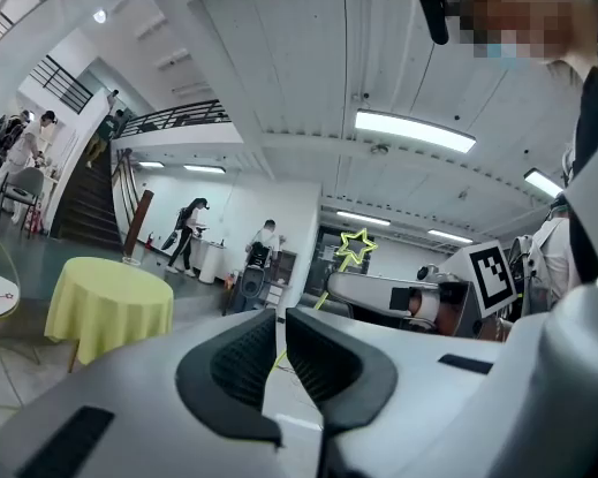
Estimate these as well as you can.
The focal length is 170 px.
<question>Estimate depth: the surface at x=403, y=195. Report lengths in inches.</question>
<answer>about 121.1 in</answer>
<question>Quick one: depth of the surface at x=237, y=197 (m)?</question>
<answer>about 3.505 m</answer>
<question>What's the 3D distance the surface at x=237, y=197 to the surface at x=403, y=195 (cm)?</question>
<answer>about 336.7 cm</answer>
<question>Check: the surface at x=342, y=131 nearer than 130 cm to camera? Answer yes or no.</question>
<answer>no</answer>
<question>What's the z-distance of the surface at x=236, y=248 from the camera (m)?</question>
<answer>about 3.288 m</answer>
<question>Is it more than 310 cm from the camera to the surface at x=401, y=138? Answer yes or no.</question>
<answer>no</answer>
